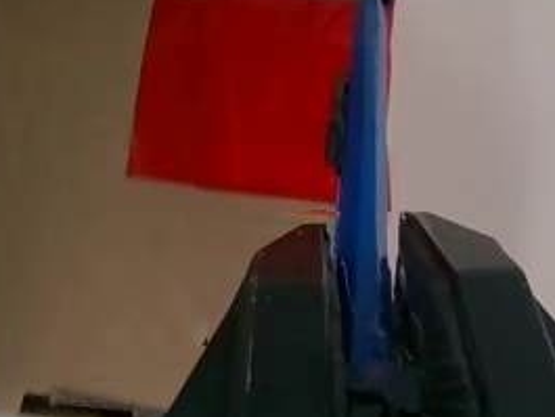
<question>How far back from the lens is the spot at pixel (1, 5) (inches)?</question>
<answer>It's roughly 7.2 in from the lens.</answer>
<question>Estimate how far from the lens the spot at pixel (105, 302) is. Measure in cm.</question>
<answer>About 16.9 cm from the camera.</answer>
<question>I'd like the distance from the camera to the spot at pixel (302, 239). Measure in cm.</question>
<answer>I'd say 8.7 cm.</answer>
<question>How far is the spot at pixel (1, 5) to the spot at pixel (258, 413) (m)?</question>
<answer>Somewhere around 0.146 m.</answer>
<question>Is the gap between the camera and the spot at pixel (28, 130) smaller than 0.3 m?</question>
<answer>Yes.</answer>
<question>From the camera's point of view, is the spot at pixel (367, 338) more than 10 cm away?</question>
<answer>No.</answer>
